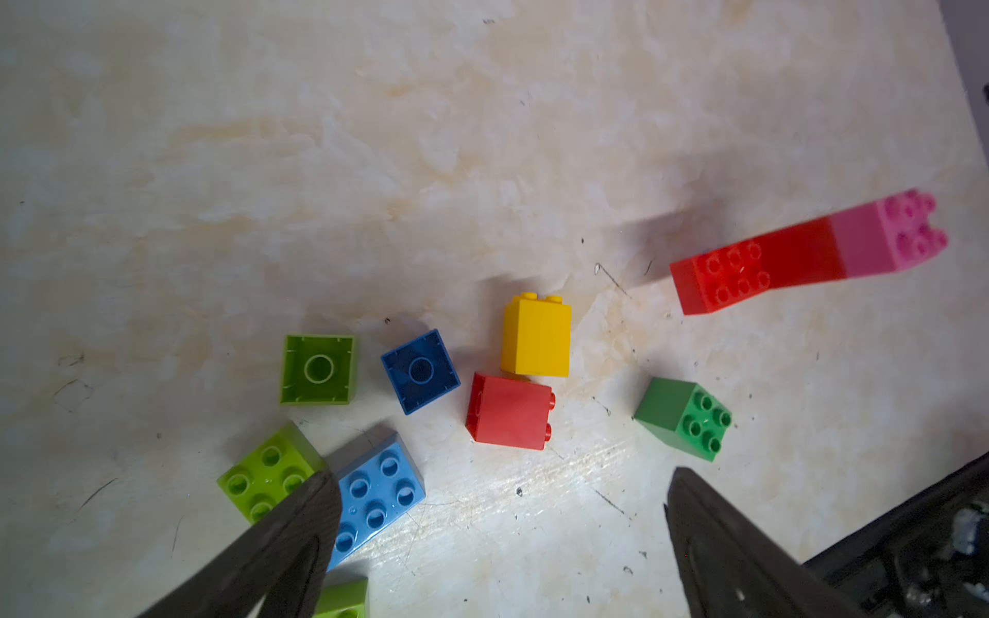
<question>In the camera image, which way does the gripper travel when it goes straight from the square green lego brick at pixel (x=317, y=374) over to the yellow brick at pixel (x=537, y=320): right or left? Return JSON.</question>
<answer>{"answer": "right"}</answer>
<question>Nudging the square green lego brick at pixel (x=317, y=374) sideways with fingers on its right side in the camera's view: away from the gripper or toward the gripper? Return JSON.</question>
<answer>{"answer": "away from the gripper"}</answer>
